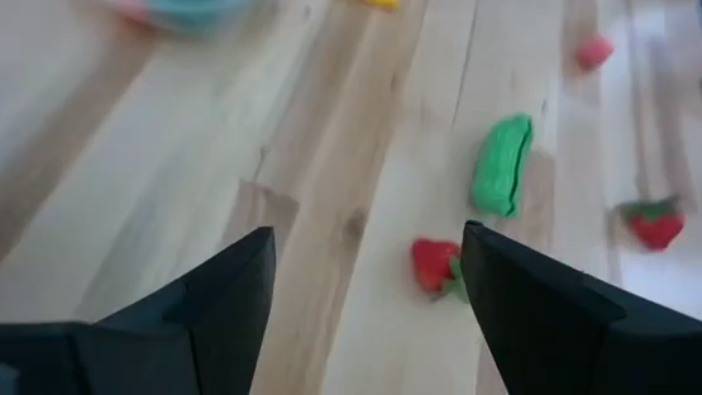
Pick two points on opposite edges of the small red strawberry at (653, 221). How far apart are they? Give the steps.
Physical size ~ 3.6 cm
Edges: (651, 201), (656, 249)
Size in pixels = sqrt((656 - 651)**2 + (249 - 201)**2) = 48 px
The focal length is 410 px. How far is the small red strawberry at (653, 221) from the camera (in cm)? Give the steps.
Depth = focal length * physical size / size in pixels = 410 * 3.6 / 48 = 30.8 cm
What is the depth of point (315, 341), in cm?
22.6
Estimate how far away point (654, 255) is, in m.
0.31
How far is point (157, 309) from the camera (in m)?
0.06
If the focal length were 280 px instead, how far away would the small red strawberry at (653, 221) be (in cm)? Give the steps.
Depth = focal length * physical size / size in pixels = 280 * 3.6 / 48 = 21.0 cm
